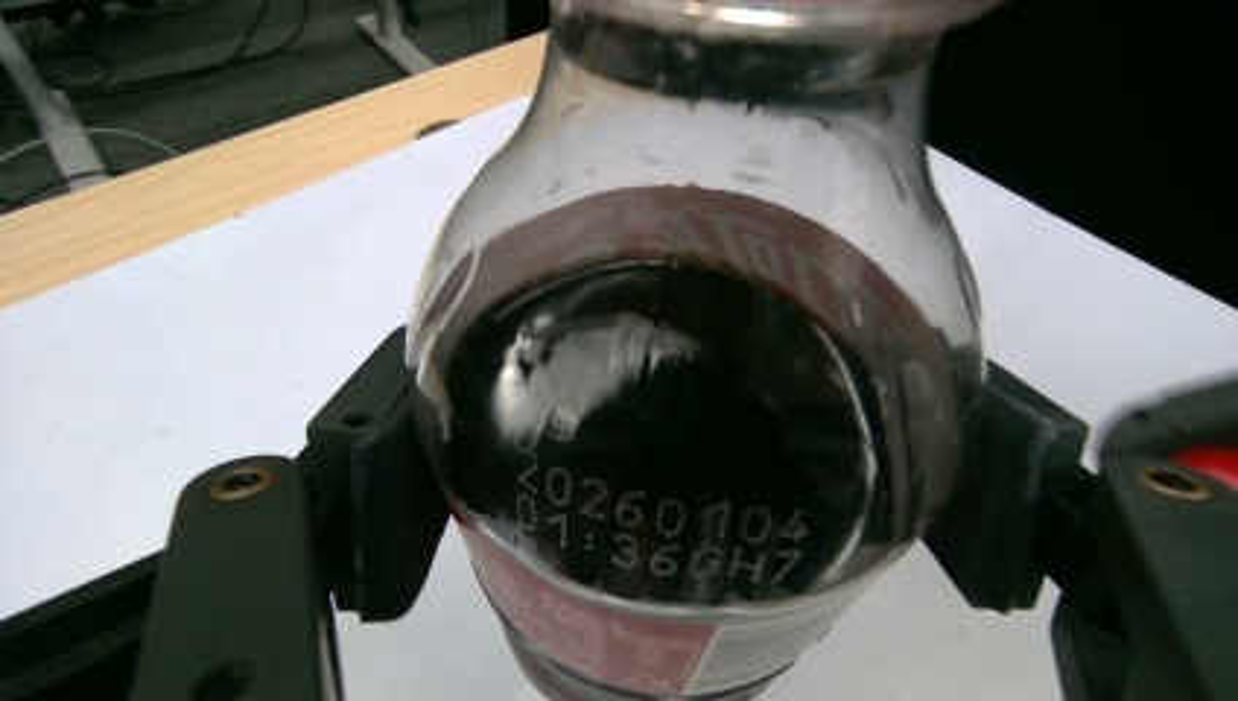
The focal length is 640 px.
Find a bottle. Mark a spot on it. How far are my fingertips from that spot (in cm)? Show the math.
Where the fingertips would meet: pixel (675, 362), depth ≈ 11.2 cm
Bottle: pixel (693, 349), depth ≈ 6.6 cm
Forward = object depth − fingertip depth = 6.6 − 11.2 = -4.6 cm
Right of the fingertips ≈ -0.2 cm
Down from the fingertips ≈ -0.2 cm
Straight-line distance = √(forward² + right² + down²) = √((-4.6)² + (-0.2)² + (-0.2)²) = 4.6 cm
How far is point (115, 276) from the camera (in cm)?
30.6
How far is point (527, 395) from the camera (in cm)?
7.0
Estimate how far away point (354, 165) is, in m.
0.406
